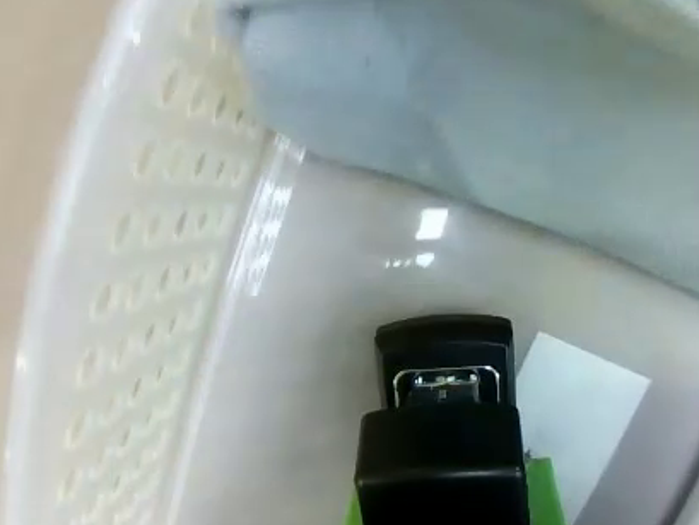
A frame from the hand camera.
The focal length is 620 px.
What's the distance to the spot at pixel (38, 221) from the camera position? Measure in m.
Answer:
0.163 metres.
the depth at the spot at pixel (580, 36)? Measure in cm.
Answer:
7.6 centimetres.
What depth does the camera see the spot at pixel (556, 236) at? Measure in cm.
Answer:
15.3 centimetres.
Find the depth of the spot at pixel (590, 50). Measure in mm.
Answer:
78 millimetres.
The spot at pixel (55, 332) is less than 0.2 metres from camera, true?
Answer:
Yes.
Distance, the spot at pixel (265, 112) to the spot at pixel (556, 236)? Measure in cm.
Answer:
8.1 centimetres.
